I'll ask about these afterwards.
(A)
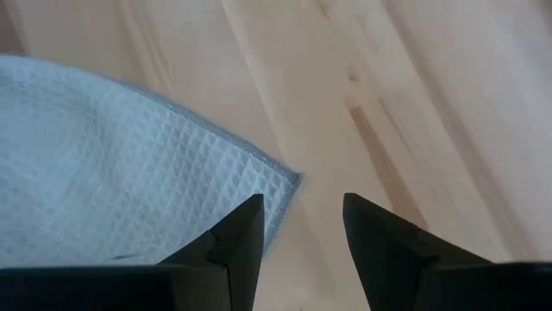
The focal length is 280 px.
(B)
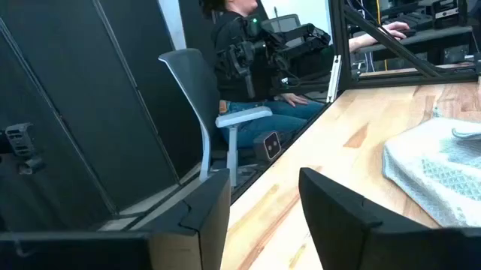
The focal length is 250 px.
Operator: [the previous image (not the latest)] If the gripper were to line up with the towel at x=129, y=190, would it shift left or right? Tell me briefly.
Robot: Going by the photo, left.
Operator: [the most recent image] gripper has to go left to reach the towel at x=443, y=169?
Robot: no
